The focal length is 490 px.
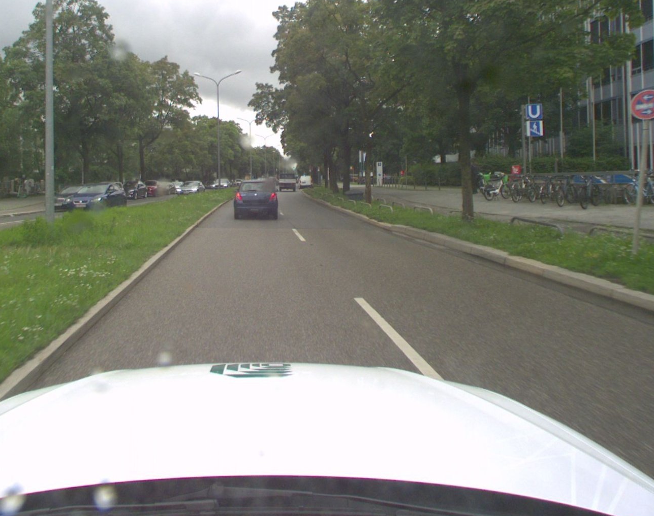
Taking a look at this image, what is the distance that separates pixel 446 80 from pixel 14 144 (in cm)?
5253

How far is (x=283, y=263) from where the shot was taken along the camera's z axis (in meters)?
9.19

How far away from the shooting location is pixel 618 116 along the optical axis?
125ft

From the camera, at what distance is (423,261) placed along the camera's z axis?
969 centimetres

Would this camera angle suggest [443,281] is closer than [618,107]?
Yes

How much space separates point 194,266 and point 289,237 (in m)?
5.01

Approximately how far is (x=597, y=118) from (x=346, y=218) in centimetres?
2935

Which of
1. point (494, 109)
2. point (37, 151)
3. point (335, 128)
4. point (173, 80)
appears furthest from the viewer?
point (37, 151)

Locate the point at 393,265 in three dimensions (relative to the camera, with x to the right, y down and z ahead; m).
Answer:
(1.08, 0.09, 9.21)

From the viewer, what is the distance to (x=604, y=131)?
36.9 meters

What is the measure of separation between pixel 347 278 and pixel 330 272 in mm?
555

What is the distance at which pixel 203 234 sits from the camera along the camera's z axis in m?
13.7

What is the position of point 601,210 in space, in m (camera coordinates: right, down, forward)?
(8.41, -1.61, 17.16)

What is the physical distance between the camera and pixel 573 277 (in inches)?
302

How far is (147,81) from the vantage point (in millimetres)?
39068

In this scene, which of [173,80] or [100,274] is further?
[173,80]

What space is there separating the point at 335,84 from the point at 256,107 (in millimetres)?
12429

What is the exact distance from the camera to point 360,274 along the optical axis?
8.30 meters

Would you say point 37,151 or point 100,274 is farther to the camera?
point 37,151

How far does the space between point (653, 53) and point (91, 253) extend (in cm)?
3761

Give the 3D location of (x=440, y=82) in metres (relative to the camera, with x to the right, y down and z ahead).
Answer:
(2.65, -4.17, 11.94)

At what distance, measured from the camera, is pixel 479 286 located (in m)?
7.50

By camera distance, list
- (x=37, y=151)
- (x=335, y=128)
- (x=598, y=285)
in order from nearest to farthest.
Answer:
(x=598, y=285)
(x=335, y=128)
(x=37, y=151)
